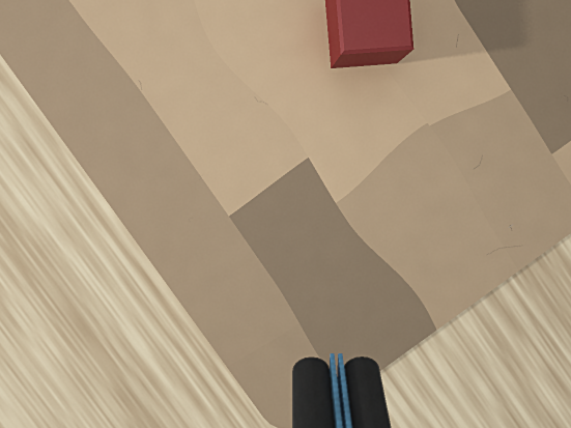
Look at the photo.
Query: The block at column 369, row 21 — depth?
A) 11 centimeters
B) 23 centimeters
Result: B) 23 centimeters
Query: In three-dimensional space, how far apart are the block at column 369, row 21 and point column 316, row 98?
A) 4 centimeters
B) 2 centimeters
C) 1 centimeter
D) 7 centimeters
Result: A) 4 centimeters
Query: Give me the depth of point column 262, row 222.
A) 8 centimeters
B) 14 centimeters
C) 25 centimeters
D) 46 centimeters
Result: C) 25 centimeters
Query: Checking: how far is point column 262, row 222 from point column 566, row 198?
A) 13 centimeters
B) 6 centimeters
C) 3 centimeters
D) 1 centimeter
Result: A) 13 centimeters
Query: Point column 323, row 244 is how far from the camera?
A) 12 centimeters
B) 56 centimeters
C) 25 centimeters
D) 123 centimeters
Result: C) 25 centimeters
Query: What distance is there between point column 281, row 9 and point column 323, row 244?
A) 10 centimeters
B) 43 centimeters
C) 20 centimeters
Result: A) 10 centimeters
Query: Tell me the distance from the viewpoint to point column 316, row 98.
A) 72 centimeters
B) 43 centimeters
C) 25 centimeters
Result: C) 25 centimeters
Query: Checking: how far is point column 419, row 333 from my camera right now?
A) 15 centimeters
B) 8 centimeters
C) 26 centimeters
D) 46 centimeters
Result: C) 26 centimeters
